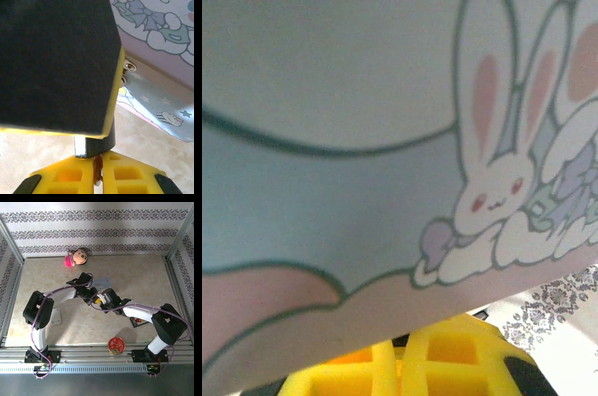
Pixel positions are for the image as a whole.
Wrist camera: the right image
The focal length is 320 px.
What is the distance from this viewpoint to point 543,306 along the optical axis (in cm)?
60.5

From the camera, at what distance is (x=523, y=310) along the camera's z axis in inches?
24.61

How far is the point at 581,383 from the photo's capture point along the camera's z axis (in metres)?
0.559

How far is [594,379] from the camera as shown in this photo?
548 mm
